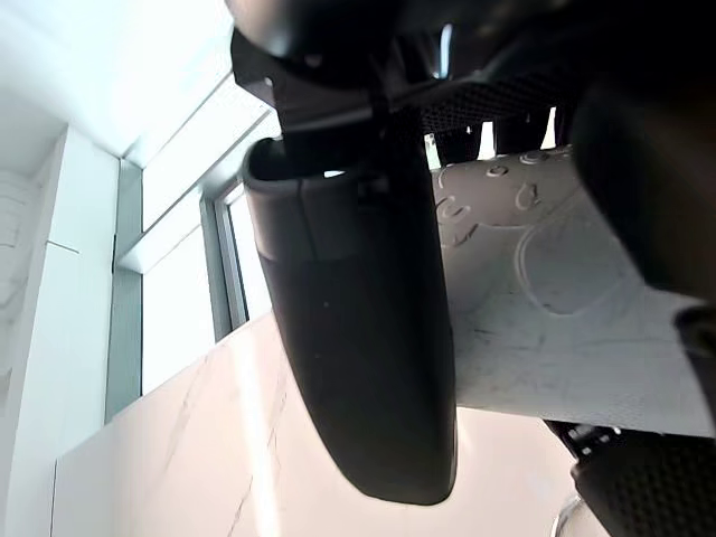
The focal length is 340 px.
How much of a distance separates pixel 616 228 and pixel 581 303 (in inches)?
0.85

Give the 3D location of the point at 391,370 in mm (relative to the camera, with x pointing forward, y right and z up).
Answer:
(67, 5, -19)

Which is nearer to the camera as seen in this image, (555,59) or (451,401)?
(555,59)

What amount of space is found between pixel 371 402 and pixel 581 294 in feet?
0.17

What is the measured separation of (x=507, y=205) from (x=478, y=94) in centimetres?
3.1

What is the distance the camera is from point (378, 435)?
0.242 feet

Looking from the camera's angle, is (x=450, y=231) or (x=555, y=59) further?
(x=450, y=231)

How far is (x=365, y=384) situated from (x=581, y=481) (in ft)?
0.24

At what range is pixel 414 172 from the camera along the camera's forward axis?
5.3 cm

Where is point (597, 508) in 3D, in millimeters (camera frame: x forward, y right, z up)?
(94, 65, -67)

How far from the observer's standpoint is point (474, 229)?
85 millimetres

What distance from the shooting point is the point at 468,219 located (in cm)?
8.7

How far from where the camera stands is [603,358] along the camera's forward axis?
75mm

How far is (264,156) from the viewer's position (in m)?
0.06

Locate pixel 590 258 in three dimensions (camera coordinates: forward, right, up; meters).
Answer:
(0.071, 0.047, 0.003)

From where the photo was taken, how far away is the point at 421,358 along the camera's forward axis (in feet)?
0.22

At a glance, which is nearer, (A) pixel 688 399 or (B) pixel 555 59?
(B) pixel 555 59

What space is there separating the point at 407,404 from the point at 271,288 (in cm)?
3.7

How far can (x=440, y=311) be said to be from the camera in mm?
67

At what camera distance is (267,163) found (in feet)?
0.18
